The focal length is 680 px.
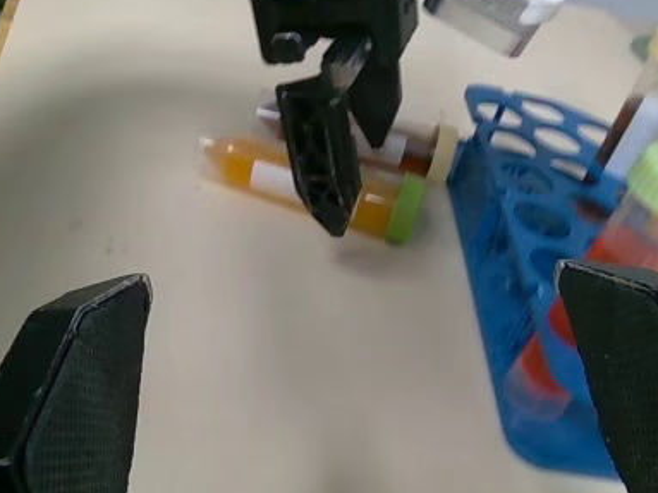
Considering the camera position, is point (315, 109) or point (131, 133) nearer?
point (315, 109)

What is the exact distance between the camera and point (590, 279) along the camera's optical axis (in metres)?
0.096

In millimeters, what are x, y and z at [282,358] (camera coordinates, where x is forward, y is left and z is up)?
(269, 18, -44)

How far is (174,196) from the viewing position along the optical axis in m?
0.333

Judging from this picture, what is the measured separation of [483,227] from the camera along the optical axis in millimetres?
335

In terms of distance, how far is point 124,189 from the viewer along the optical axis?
1.075 feet

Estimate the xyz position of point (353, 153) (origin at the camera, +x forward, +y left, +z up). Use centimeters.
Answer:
(28.1, -1.0, 3.7)

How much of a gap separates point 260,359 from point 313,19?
0.134 m

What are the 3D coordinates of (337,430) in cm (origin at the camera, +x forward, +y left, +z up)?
(24.9, -0.3, -6.8)

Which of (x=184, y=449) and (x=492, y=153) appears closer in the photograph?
(x=184, y=449)

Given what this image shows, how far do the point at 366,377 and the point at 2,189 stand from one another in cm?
18.4

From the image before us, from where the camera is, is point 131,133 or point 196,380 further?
point 131,133

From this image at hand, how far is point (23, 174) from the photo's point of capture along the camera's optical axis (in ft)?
1.046

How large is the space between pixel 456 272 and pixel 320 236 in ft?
0.227

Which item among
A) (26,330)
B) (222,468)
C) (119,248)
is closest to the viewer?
(26,330)

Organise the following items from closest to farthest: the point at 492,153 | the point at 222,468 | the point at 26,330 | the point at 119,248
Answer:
the point at 26,330 < the point at 222,468 < the point at 119,248 < the point at 492,153

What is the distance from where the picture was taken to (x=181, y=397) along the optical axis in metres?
0.242

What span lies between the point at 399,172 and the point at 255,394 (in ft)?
0.601

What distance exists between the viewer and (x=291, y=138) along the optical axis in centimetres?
27.2

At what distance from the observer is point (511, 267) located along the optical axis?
1.016 ft

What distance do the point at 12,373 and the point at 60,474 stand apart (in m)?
0.011

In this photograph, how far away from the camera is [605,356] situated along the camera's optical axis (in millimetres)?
93
